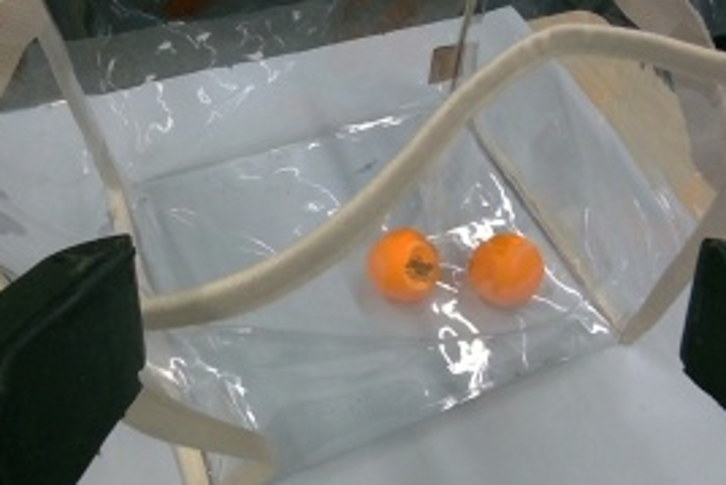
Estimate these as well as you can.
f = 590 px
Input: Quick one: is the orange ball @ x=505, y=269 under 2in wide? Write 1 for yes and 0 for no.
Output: 1
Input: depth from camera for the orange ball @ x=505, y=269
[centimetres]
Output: about 31.4cm
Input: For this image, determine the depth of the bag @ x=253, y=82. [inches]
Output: about 16.5in
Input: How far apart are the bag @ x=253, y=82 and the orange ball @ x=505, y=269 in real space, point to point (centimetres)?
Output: about 22.4cm
